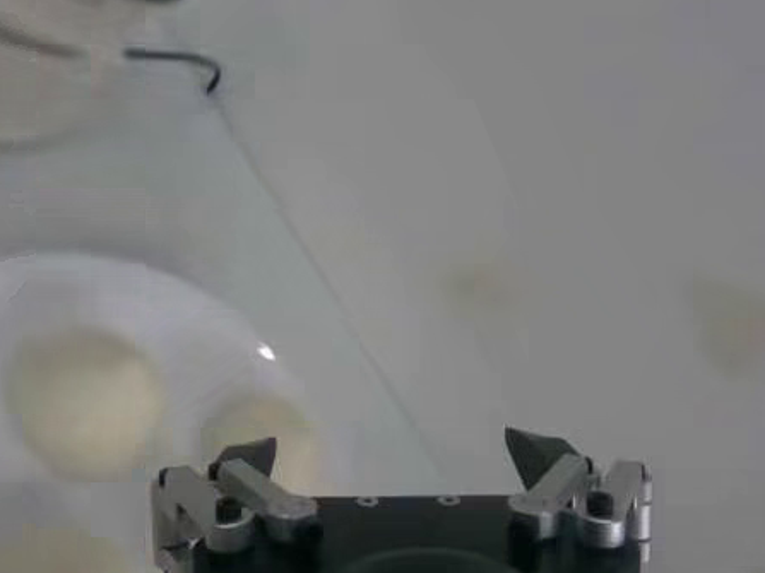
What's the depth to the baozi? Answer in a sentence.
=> The baozi has a depth from the camera of 31.9 cm.
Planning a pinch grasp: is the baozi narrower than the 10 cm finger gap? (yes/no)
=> Yes.
